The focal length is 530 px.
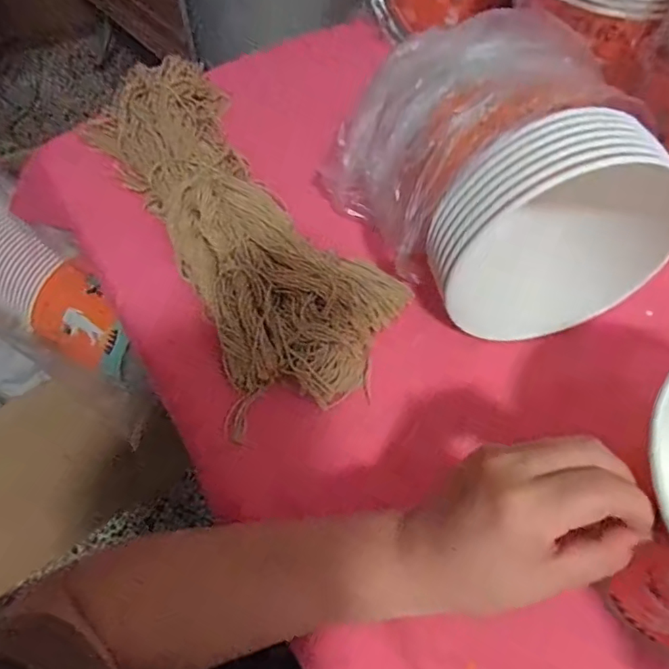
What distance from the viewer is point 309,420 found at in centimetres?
38.0

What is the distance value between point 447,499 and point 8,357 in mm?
938

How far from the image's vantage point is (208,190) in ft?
1.47

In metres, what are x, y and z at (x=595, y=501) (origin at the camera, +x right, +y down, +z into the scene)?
(0.111, 0.071, 0.224)

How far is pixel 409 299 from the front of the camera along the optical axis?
436 mm

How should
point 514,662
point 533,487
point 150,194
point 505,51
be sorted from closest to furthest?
point 533,487
point 514,662
point 505,51
point 150,194

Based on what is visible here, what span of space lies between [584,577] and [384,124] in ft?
1.03

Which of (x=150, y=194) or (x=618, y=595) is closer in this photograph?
(x=618, y=595)

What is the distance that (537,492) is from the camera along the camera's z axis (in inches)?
8.71

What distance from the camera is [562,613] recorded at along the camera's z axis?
311mm

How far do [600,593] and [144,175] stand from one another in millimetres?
476

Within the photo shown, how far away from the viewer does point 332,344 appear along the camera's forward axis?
37.9 cm

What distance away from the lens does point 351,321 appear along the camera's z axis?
1.262 feet

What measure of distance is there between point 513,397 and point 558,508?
0.19 metres

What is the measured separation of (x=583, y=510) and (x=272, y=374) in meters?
0.23

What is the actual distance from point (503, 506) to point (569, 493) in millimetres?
28

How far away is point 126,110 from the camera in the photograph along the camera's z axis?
0.52 meters

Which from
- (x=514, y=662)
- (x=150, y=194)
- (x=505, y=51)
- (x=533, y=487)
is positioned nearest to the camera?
(x=533, y=487)

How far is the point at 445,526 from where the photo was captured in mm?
256

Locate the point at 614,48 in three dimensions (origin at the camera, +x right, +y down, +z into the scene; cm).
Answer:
(23.9, -24.4, 45.2)

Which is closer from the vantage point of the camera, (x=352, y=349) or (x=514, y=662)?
(x=514, y=662)

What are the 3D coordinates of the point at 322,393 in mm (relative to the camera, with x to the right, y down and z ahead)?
(-8, 43, 384)
